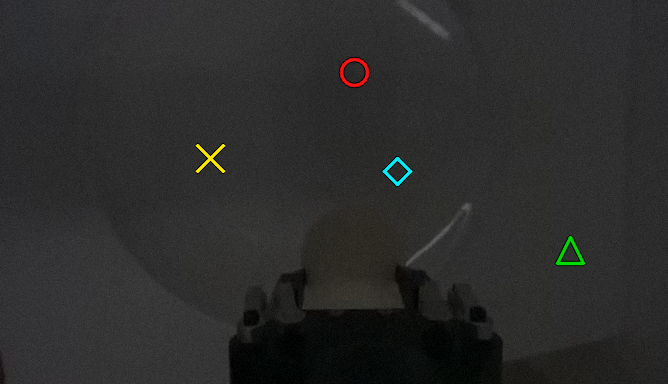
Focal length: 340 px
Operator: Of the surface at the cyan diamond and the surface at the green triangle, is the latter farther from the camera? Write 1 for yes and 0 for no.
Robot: 1
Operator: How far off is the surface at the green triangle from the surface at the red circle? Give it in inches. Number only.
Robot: 11.6
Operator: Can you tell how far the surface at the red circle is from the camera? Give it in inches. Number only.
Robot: 11.1
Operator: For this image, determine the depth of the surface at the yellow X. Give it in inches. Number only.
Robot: 10.3
